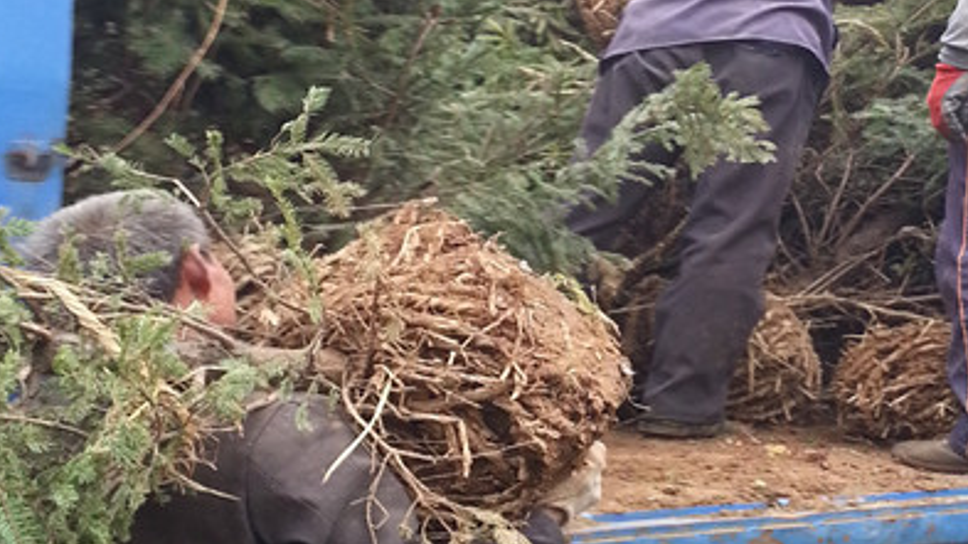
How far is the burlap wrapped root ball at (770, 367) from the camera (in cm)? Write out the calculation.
Endpoints: (775, 295), (775, 424)
True size ≈ 33.3 cm
Size in the image = 424 - 295 = 129 px
Focal length ≈ 1900 px
Distance from the camera = focal length * true size / size in the image = 1900 * 33.3 / 129 = 490.5 cm
